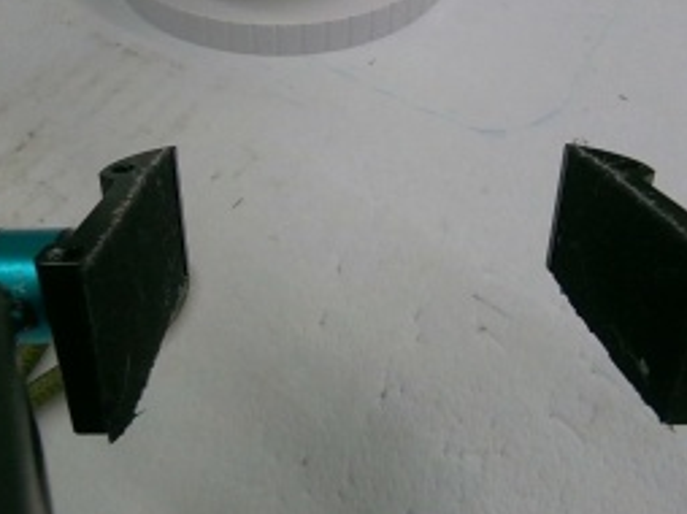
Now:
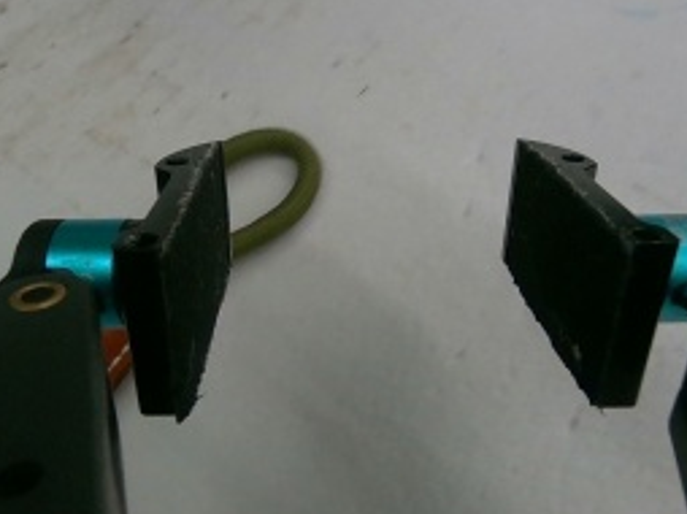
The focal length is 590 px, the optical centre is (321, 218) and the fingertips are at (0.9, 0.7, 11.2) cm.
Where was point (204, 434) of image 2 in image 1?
out of view
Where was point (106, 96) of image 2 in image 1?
out of view
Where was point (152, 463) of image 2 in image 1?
out of view
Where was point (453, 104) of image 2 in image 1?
[318, 216]
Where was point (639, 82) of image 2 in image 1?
[486, 197]
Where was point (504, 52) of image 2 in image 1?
[369, 167]
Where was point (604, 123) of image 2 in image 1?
[453, 235]
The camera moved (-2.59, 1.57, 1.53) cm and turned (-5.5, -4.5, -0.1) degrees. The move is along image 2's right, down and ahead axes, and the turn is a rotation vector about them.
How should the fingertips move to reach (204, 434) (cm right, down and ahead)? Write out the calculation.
Match in image 1: out of view, so can't triangulate
Depth by eye ≈ 13.6 cm
Right of the camera = (x - centre x) × depth / focal length = (204 - 321) × 13.6 / 590 = -2.7 cm
Down from the camera = (y - centre y) × depth / focal length = (434 - 218) × 13.6 / 590 = 5.0 cm
From the fingertips = (right, down, depth) - fingertips = (-2.7, 5.0, 13.6) - (0.9, 0.7, 11.2) = (-3.6, 4.3, 2.4) cm
Is that point where the fingertips would close? no
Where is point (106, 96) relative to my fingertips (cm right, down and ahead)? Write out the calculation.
Match in image 1: out of view, so can't triangulate
Depth by eye ≈ 19.1 cm
Right of the camera = (x - centre x) × depth / focal length = (106 - 321) × 19.1 / 590 = -7.0 cm
Down from the camera = (y - centre y) × depth / focal length = (96 - 218) × 19.1 / 590 = -3.9 cm
From the fingertips = (right, down, depth) - fingertips = (-7.0, -3.9, 19.1) - (0.9, 0.7, 11.2) = (-7.9, -4.6, 7.9) cm
Is that point where the fingertips would close? no
